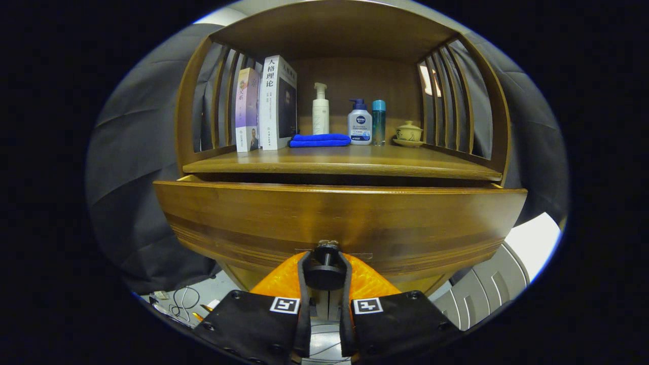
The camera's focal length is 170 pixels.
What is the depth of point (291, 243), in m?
0.160
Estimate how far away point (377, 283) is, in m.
0.088
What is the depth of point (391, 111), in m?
0.447
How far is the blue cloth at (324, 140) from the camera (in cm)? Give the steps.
Actual size: about 13.3 cm
Edges: (290, 141), (350, 140)
Apparent size = sqrt((350 - 290)^2 + (141 - 140)^2) = 60 px
Distance = focal length * actual size / apparent size = 170 * 13.3 / 60 = 37.7 cm
